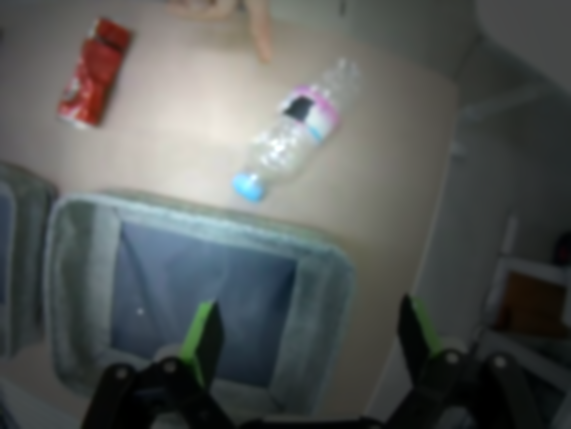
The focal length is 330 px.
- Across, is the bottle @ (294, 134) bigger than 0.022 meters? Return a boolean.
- True
